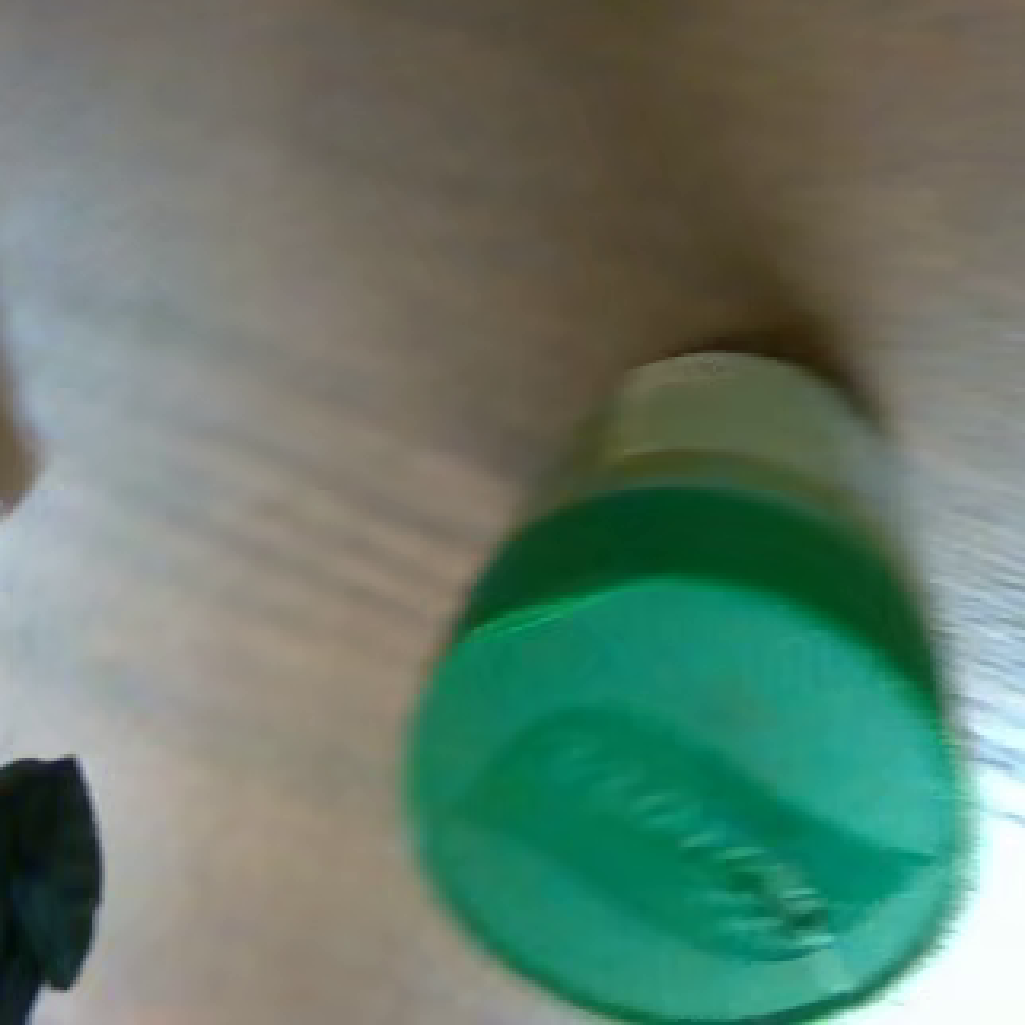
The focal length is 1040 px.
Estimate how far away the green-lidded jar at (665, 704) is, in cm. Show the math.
Real size ≈ 5.8 cm
Endpoints: (407, 763), (926, 646)
Apparent size = √((926 − 407)² + (763 − 646)²) = 532 px
Depth = focal length × real size / apparent size = 1040 × 5.8 / 532 = 11.3 cm
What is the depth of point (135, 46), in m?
0.183
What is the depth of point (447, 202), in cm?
18.2
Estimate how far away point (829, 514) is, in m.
0.120
